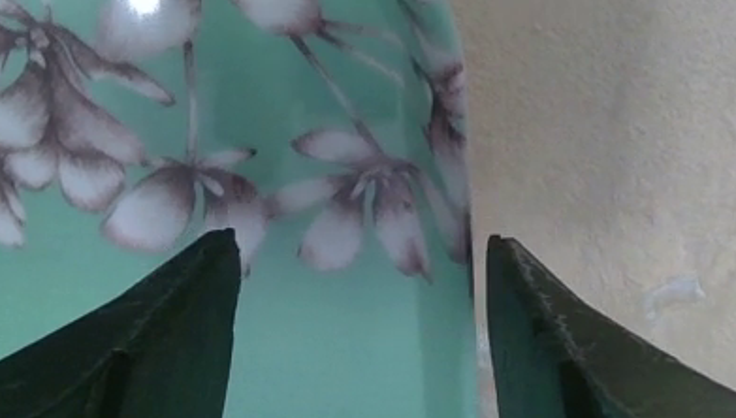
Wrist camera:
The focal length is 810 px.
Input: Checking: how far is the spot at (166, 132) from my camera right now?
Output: 15.0 cm
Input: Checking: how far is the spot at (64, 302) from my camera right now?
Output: 17.7 cm
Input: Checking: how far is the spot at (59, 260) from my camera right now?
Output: 17.0 cm
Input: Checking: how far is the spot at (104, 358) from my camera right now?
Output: 9.2 cm
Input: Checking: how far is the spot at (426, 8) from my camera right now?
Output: 13.0 cm
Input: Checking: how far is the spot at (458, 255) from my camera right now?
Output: 16.0 cm
